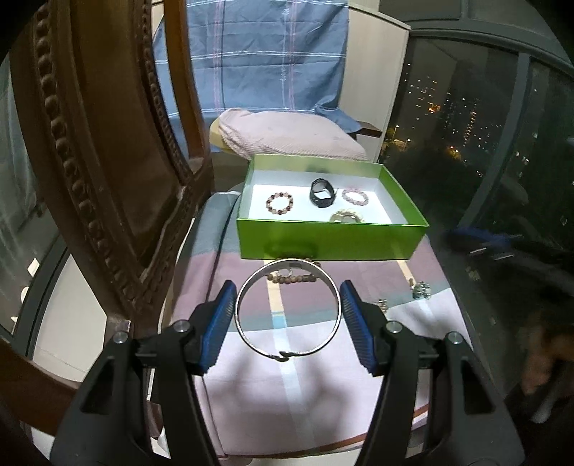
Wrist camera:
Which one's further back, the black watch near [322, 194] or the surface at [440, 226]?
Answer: surface at [440, 226]
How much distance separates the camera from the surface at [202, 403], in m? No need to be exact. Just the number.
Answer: 0.15
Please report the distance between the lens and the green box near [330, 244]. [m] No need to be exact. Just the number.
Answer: 0.29
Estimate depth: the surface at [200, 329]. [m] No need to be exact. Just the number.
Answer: 0.07
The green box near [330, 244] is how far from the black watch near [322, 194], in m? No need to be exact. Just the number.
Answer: 0.17
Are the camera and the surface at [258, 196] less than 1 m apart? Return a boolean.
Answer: True
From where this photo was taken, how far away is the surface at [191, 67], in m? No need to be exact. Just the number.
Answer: 0.24
